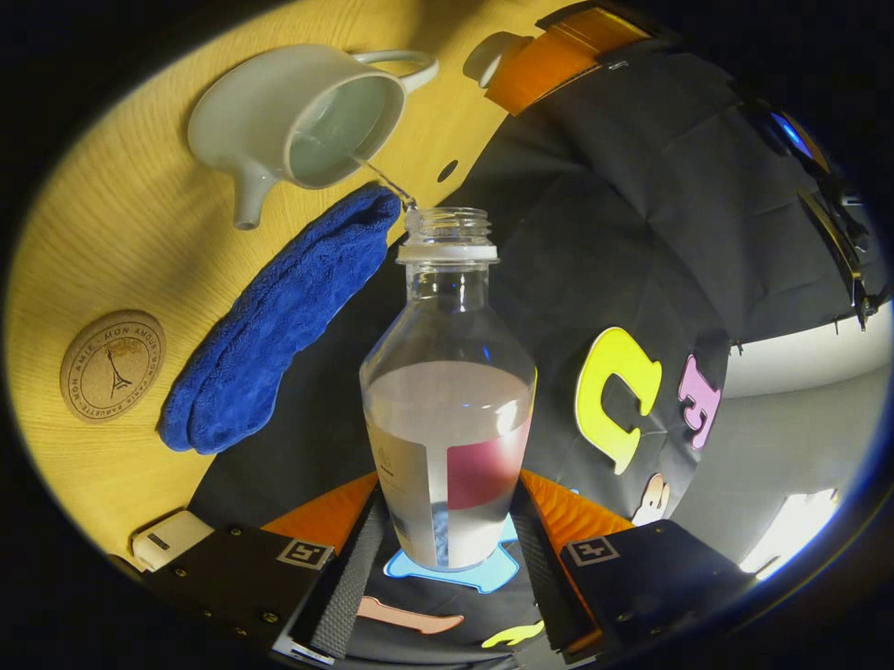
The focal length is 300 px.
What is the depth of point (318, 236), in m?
0.25
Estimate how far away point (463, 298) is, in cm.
8.5
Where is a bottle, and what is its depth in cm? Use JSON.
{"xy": [446, 375], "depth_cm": 7.7}
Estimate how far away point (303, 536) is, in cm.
7.1
